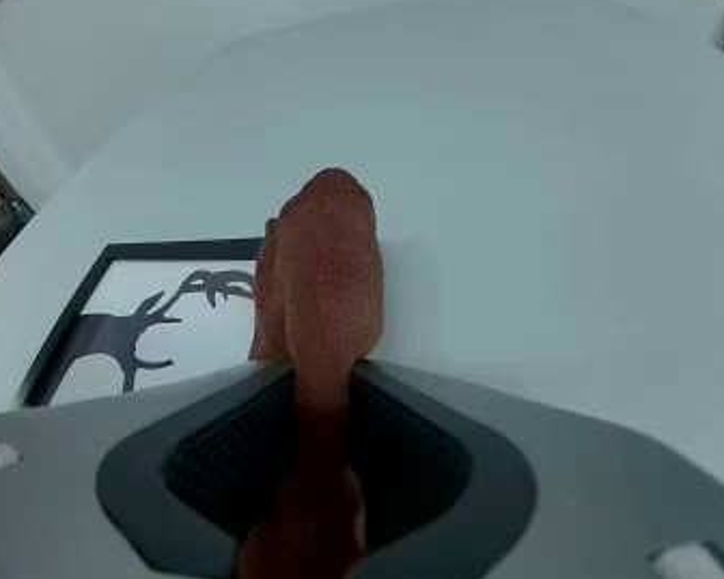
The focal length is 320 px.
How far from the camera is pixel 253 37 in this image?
26.40 inches

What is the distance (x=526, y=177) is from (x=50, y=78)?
1.802 metres

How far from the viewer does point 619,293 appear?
0.476 ft

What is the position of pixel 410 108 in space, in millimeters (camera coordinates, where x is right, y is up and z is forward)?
(48, 166, 270)

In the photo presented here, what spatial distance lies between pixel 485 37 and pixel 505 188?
335mm

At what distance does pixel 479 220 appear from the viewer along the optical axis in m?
0.187

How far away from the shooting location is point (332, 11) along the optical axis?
66.0 centimetres

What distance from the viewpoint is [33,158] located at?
1.146 meters

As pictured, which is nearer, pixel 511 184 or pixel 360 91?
pixel 511 184

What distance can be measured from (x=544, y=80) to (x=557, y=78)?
17mm

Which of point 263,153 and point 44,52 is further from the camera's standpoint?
point 44,52

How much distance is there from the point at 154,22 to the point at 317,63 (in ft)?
2.740

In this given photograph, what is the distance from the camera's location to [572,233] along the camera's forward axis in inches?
6.68

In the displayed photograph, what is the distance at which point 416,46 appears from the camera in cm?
36.6

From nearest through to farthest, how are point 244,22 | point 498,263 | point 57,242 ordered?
1. point 498,263
2. point 57,242
3. point 244,22

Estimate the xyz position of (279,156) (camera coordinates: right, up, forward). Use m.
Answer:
(-0.072, 0.114, 0.258)

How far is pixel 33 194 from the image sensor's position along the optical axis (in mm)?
1293
